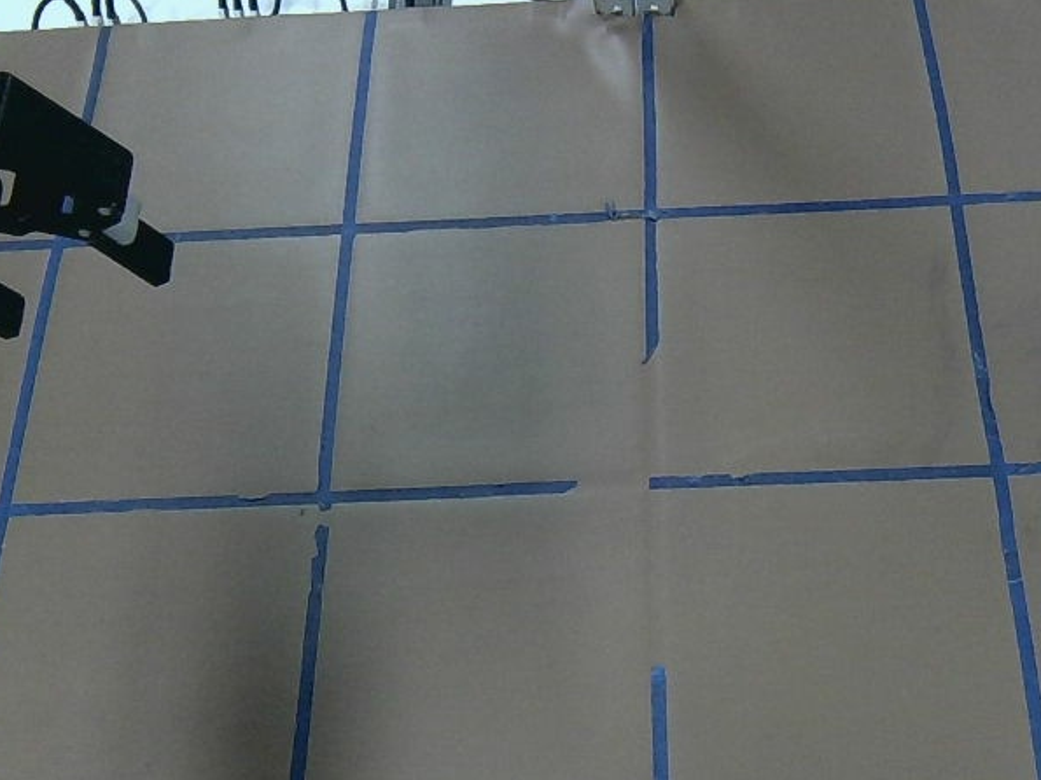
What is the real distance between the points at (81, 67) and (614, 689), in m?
0.749
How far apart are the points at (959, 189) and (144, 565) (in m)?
0.688
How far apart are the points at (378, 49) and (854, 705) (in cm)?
70.0
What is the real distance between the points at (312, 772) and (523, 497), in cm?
23.9
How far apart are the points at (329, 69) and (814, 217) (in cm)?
44.3
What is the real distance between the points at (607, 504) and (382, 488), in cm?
16.8
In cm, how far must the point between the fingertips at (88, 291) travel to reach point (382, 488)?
37.1
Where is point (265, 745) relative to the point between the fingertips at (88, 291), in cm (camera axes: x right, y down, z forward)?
-0.5, 25.7, 27.9
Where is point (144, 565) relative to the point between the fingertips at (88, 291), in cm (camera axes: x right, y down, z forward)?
-10.9, 13.9, 33.8
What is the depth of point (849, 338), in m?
0.925
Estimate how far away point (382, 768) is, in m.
0.807
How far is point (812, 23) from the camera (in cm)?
105.0
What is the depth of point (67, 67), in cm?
108.9
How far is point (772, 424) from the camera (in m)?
0.900
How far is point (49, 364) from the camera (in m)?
0.950
